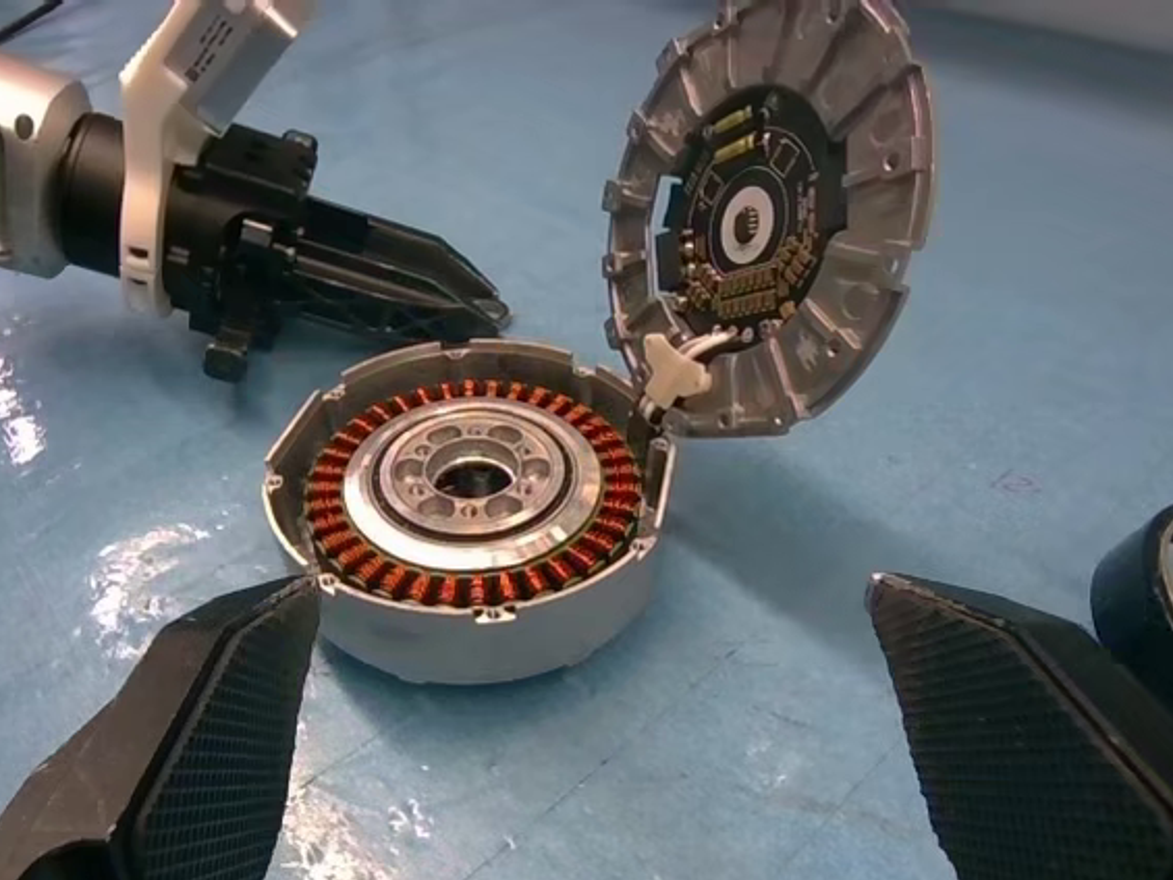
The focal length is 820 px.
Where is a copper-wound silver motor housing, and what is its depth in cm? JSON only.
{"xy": [505, 638], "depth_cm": 16.6}
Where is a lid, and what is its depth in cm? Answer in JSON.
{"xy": [783, 125], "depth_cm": 16.5}
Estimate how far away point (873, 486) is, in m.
0.231
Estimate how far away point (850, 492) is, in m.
0.230
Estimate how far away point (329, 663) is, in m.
0.192
